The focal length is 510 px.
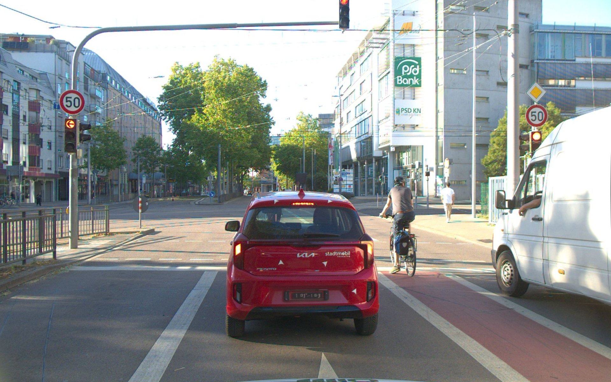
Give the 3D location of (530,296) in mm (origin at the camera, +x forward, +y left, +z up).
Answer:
(7788, -3343, -1566)

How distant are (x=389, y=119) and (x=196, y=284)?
197 feet

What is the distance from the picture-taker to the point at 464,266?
35.5 feet

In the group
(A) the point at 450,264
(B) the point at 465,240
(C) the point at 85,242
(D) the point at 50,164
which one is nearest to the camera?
(A) the point at 450,264

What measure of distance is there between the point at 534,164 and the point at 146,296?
230 inches

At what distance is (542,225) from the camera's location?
6.99 metres

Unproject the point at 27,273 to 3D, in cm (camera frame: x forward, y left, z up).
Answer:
(853, 469, -135)

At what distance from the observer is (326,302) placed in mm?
5051

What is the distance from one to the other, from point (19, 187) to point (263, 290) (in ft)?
228

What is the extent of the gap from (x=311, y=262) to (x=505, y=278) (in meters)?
4.33

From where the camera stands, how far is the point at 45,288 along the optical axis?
25.9 ft

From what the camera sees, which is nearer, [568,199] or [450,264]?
[568,199]

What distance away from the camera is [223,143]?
6364 cm

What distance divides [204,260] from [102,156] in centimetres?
5454

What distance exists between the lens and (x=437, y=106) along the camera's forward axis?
64.2 m

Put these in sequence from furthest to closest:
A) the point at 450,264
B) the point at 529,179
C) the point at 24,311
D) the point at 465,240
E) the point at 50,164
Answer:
the point at 50,164 > the point at 465,240 > the point at 450,264 > the point at 529,179 > the point at 24,311

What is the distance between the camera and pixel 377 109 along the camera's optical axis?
7562 cm

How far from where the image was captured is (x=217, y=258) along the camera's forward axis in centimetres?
1152

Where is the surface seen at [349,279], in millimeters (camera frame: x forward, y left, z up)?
(5061, -384, -861)

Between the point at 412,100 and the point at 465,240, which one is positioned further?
the point at 412,100

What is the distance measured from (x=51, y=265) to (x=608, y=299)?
29.5 ft

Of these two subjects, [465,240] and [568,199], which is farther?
[465,240]

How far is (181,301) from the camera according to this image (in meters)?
7.04
